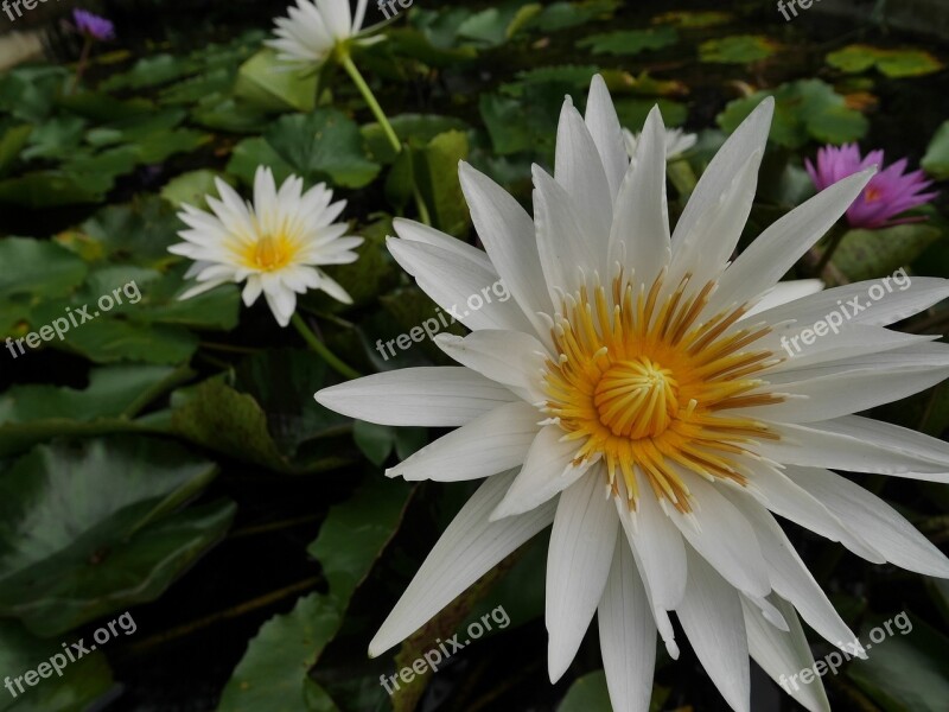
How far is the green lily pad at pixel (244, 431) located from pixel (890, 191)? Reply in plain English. It's about 365 mm.
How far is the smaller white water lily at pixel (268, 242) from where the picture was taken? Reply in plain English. About 471 mm.
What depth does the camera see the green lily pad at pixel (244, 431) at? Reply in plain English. Its depth is about 421 mm.
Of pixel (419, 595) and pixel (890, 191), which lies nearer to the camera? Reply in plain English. Closer: pixel (419, 595)
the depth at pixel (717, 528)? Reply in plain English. Somewhere near 292 mm.
